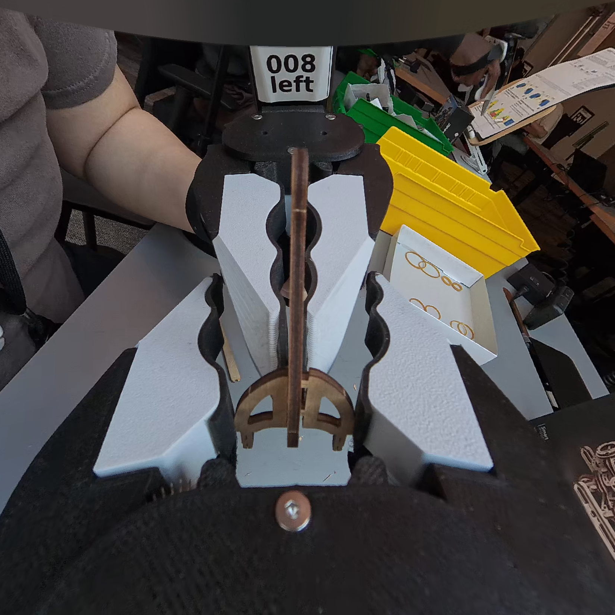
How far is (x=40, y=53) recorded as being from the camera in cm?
18.3

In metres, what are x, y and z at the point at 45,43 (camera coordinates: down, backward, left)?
(-0.189, -0.206, 0.188)

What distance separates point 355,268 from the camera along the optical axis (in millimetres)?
106

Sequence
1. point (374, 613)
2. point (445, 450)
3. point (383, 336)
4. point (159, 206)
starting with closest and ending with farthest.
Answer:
point (374, 613), point (445, 450), point (383, 336), point (159, 206)

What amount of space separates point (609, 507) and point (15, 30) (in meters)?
0.575

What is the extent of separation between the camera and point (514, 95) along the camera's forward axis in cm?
104.5

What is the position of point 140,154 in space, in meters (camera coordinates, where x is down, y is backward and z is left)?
(-0.150, -0.287, 0.164)

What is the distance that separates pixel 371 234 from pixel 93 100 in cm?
30.9

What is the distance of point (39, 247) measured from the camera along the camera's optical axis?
223mm

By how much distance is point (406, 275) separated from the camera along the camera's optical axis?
1.590 feet

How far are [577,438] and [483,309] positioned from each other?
0.198 m

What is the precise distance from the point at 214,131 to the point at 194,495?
1.061 metres

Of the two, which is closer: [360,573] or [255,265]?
[360,573]

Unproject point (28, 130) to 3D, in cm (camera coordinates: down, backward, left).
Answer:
(-11.7, -19.1, 18.4)

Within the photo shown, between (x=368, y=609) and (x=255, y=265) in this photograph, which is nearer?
(x=368, y=609)

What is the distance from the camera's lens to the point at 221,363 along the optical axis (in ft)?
0.880

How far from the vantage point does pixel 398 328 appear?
9.9 centimetres

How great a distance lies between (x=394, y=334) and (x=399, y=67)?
183.2 cm

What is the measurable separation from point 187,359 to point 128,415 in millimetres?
20

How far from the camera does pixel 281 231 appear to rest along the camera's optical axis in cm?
13.2

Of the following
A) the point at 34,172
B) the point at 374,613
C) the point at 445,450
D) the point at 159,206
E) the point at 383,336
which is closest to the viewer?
the point at 374,613

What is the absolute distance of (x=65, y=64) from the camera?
0.224 m

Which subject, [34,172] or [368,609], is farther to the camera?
[34,172]
